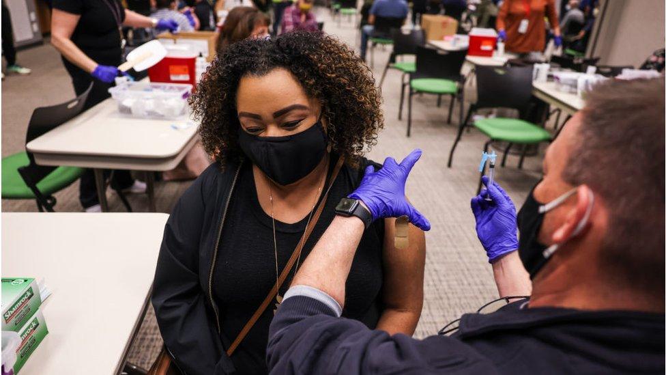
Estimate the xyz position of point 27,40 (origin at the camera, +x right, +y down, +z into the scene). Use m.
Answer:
(-5.31, -2.55, 7.35)

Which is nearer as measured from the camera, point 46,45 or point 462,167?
point 462,167

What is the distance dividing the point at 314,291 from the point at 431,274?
1.72 metres

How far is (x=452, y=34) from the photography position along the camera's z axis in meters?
6.44

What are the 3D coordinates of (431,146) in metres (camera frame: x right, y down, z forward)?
(0.97, -0.40, 4.17)

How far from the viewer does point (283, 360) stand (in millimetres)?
643

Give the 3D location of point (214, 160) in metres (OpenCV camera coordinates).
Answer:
(-0.34, -0.08, 1.21)

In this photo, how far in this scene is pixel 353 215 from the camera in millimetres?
940

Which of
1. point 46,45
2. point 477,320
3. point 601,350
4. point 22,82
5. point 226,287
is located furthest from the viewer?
point 46,45

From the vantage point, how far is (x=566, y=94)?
3201mm

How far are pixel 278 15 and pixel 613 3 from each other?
17.8ft

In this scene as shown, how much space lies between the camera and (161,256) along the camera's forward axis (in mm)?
1095

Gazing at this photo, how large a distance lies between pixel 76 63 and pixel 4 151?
166cm

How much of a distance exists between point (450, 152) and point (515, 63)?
1.06 meters

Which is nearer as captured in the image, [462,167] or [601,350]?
[601,350]

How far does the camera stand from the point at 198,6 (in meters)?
5.05

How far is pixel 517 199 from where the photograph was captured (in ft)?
10.6

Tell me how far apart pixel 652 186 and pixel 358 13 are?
40.3 ft

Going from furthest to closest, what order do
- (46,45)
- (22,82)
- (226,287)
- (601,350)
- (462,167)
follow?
1. (46,45)
2. (22,82)
3. (462,167)
4. (226,287)
5. (601,350)

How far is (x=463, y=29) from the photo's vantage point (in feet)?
20.0

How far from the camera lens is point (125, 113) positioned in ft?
7.50

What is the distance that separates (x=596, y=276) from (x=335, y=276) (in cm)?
44
